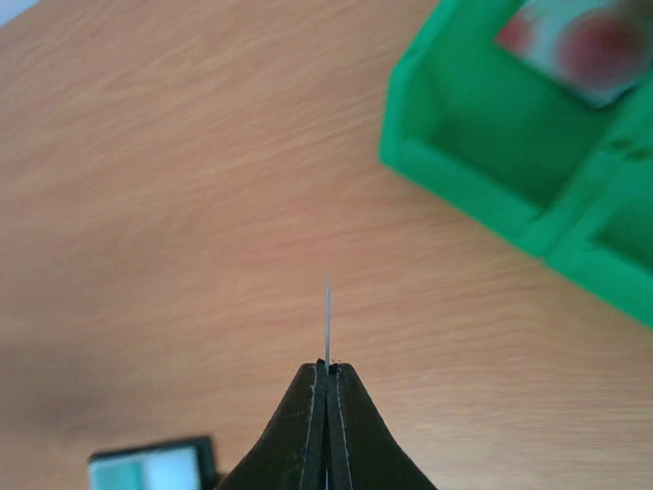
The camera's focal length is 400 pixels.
The spot at pixel x=373, y=295 sits 30cm from the camera.
The distance between the lens and the spot at pixel x=144, y=460 is 36cm.
In camera coordinates, the spot at pixel x=458, y=393 has a depth of 26cm.
From the viewpoint of this photo, the spot at pixel x=236, y=329 is 34cm away.
